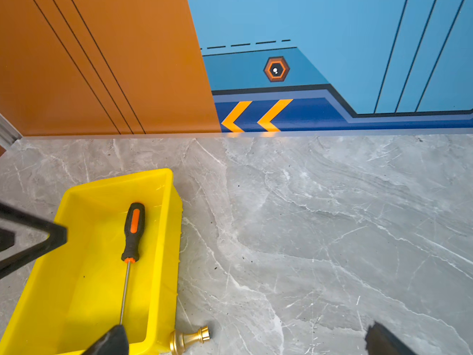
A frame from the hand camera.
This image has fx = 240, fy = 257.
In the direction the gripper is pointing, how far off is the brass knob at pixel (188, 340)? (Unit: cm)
12.9 cm.

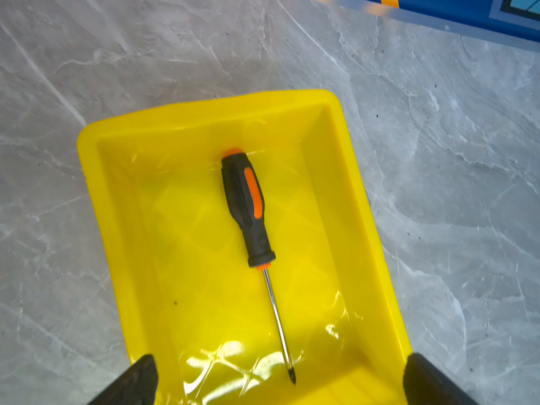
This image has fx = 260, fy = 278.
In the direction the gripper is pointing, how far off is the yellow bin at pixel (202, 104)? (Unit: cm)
12.9 cm.

